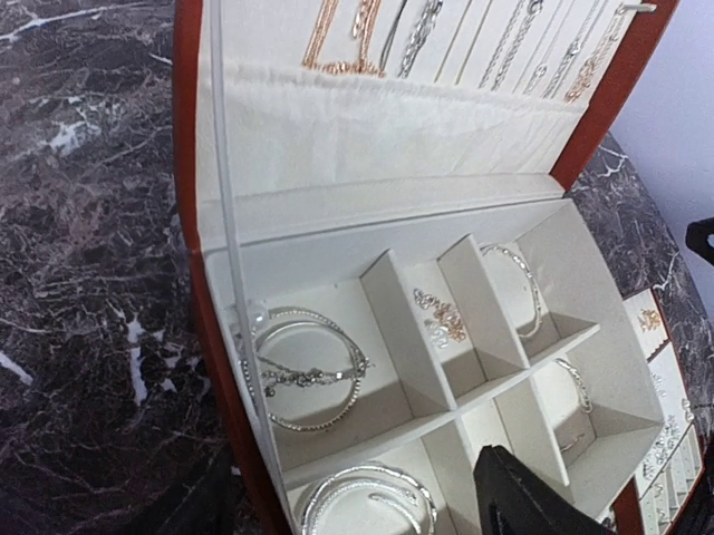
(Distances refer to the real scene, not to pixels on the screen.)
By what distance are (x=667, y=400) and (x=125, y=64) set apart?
0.505 m

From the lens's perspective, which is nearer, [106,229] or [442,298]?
[106,229]

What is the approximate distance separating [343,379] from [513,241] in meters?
0.163

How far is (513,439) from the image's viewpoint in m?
0.189

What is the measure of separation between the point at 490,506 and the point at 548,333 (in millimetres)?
187

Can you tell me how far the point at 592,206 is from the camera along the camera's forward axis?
353mm

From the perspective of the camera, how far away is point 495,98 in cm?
15.2

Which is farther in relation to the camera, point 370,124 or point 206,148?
point 370,124

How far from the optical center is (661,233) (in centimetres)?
42.4

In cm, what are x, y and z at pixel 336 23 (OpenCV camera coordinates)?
(-0.3, -7.4, 9.9)

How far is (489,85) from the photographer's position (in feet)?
0.472

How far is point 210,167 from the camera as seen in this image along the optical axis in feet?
0.381

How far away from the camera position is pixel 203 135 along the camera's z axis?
106 millimetres

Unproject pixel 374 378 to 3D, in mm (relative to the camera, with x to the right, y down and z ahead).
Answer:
(13, 54, 184)

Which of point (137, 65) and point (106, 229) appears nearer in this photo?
point (106, 229)

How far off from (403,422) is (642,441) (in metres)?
0.155

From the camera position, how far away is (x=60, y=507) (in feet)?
0.353
